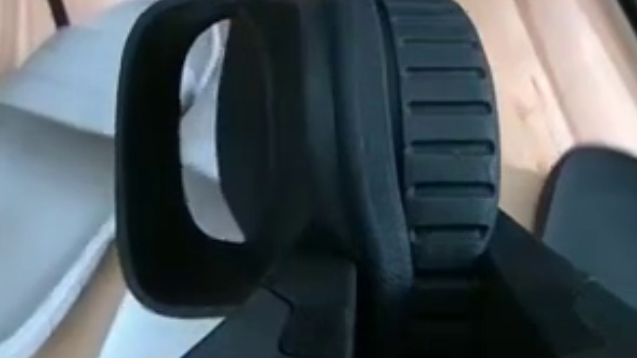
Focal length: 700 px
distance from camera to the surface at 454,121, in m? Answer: 0.090
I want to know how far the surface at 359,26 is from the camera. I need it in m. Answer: 0.094
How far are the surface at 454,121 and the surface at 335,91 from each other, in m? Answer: 0.016
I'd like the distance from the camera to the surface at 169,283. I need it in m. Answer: 0.153
